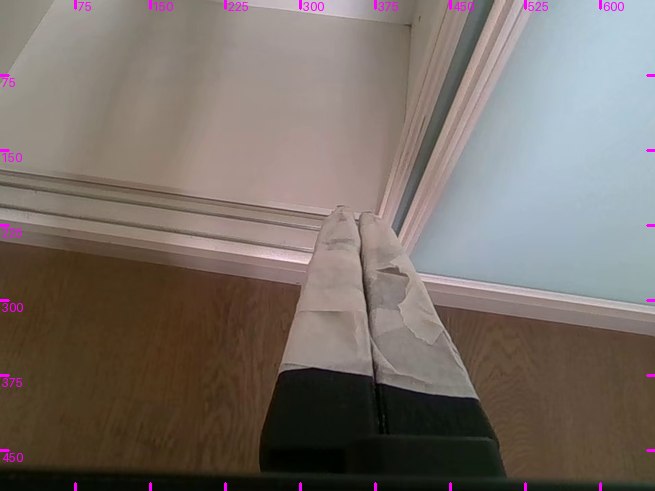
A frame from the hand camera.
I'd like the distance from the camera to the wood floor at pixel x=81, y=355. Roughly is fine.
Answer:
62 cm
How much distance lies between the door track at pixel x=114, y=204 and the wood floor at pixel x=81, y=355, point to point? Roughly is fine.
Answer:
23 cm
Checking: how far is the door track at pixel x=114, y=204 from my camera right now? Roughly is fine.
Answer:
66 cm
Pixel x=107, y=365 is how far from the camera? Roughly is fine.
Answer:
62 cm
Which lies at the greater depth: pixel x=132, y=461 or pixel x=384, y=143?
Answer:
Pixel x=384, y=143
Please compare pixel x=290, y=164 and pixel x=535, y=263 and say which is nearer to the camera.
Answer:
Pixel x=535, y=263
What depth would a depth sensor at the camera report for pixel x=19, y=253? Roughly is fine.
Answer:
68 cm
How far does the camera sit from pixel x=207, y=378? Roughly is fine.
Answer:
63 cm
